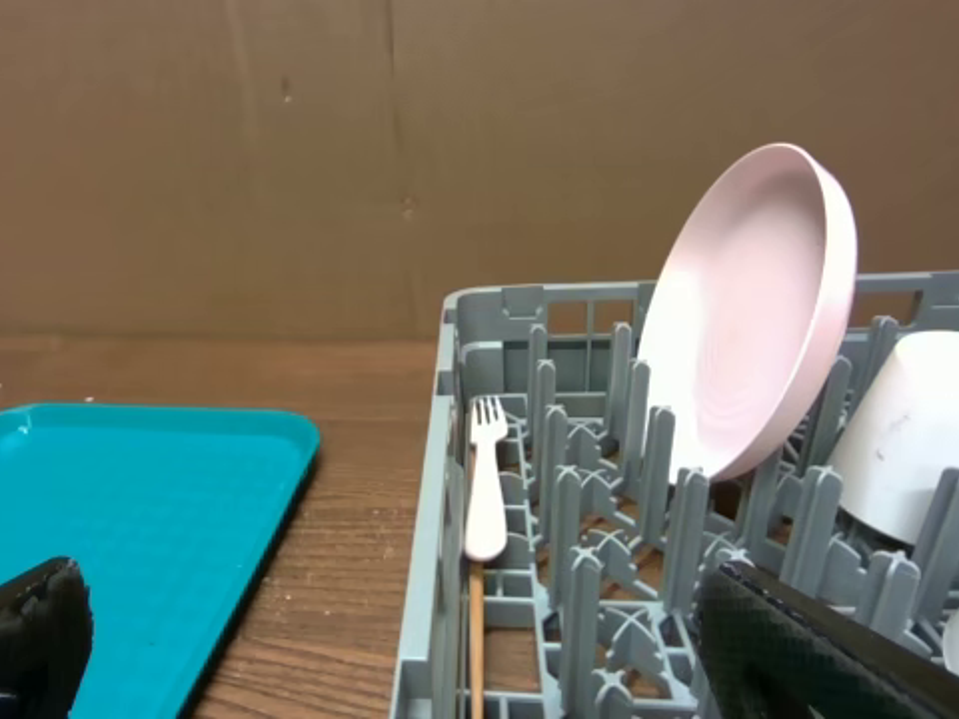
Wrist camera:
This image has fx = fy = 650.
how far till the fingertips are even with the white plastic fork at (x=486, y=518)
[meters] 0.21 m.
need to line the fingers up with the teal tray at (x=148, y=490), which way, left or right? Left.
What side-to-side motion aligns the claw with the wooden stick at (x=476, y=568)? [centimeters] Right 4 cm.
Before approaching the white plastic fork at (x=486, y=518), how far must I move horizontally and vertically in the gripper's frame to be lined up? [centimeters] Right 5 cm, then down 15 cm.
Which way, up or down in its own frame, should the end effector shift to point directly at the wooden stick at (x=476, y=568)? Down.
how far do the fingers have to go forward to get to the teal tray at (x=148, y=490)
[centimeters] 30 cm.
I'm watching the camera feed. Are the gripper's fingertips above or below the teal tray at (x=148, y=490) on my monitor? Below.
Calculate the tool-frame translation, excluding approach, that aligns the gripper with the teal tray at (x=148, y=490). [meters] Left 0.17 m, then down 0.20 m.
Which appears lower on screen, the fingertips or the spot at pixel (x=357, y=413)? The fingertips.
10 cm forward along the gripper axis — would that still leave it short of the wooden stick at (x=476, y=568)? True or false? True.
